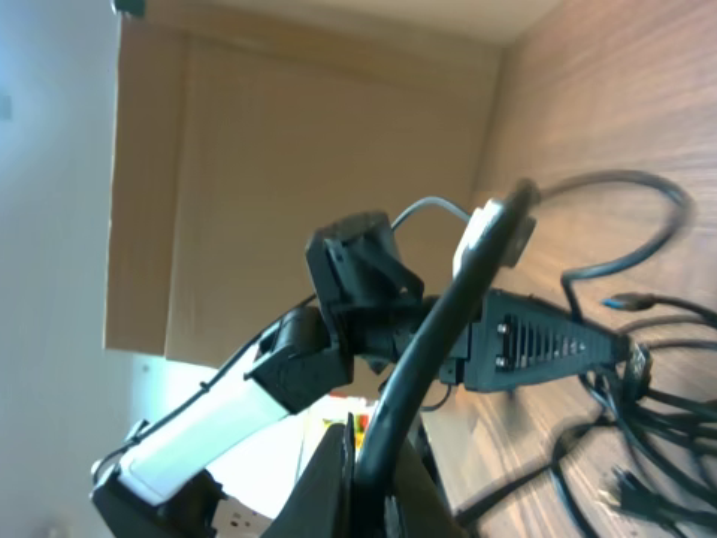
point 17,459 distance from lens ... 251.9 cm
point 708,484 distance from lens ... 30.7 cm
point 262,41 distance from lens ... 93.7 cm
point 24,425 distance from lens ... 248.2 cm
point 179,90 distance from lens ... 96.3 cm
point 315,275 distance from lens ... 37.2 cm
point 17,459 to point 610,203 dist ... 305.8 cm
